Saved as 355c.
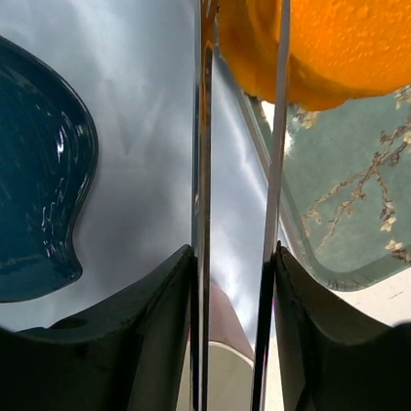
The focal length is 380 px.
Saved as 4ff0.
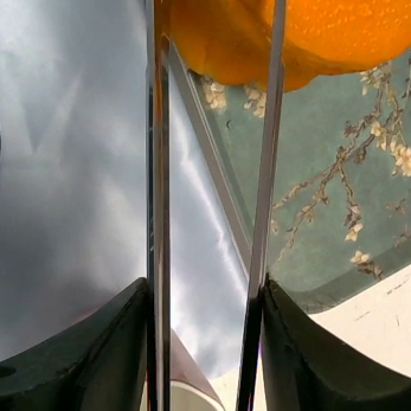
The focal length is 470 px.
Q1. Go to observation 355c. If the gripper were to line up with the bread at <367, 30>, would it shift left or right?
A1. That's right.

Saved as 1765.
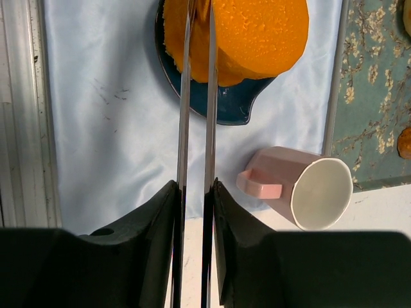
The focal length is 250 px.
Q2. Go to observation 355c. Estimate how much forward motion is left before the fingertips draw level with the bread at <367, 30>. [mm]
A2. Something like 109 mm.

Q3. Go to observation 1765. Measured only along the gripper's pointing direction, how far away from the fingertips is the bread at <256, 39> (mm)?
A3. Around 105 mm forward.

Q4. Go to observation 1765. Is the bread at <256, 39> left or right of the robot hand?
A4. For the bread at <256, 39>, it's right.

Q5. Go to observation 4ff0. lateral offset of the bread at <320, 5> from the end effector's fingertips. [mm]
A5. That's 44 mm to the right.

